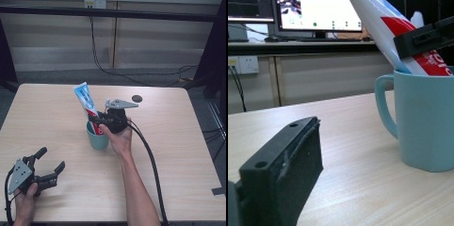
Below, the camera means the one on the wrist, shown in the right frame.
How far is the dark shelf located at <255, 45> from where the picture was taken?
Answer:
3.9 ft
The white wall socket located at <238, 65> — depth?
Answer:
4.4 ft
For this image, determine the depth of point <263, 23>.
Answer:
5.5 ft
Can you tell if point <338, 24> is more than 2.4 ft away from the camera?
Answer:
yes
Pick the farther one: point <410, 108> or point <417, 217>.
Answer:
point <410, 108>
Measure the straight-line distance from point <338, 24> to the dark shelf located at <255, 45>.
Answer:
2.5 ft
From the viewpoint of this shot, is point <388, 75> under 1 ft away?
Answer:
yes
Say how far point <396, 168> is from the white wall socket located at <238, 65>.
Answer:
4.1 ft
